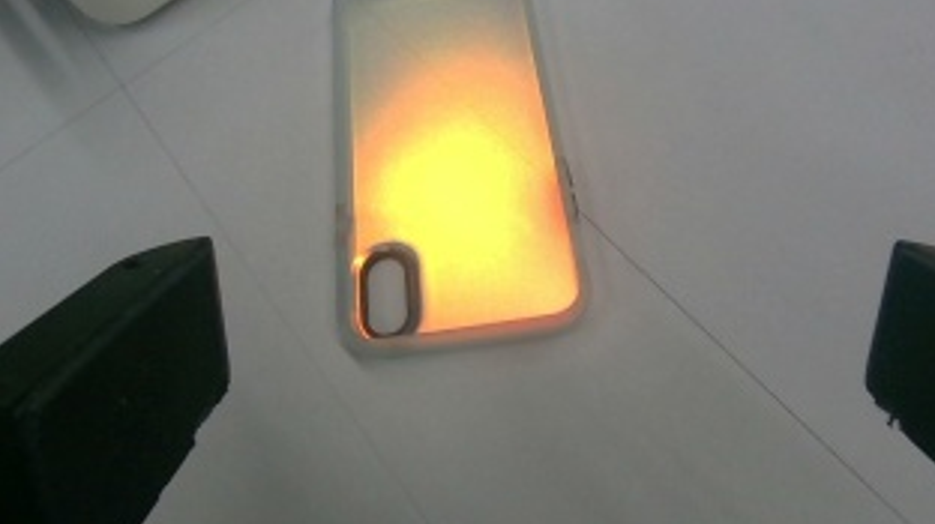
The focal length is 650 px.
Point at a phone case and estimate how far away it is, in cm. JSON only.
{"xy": [457, 208], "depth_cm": 21.3}
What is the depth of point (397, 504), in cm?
17.8
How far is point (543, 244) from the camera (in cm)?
20.3
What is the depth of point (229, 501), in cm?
18.4
